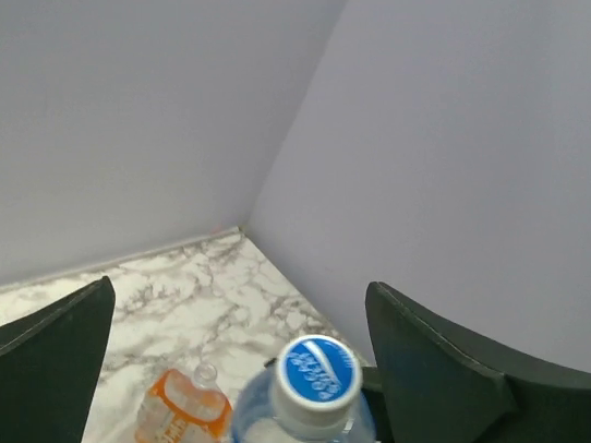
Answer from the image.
Q1. Can I get the width of the blue-and-white cap?
(A) 2.9 cm
(B) 10.2 cm
(C) 5.4 cm
A1. A

Q2. Which is at less depth: the bottle at (183,417) or the blue-and-white cap?
(A) the bottle
(B) the blue-and-white cap
A2. B

